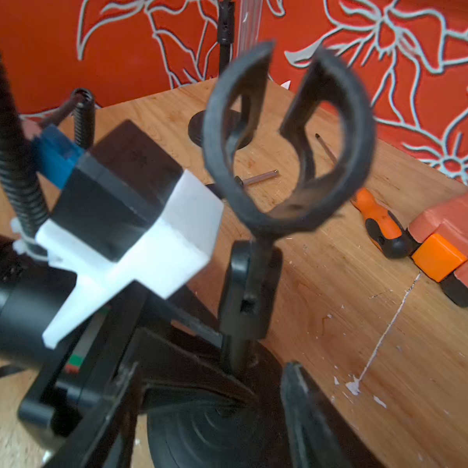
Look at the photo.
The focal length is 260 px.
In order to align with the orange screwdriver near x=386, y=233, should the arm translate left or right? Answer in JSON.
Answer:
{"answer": "right"}
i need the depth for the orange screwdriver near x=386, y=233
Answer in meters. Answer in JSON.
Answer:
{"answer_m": 0.293}
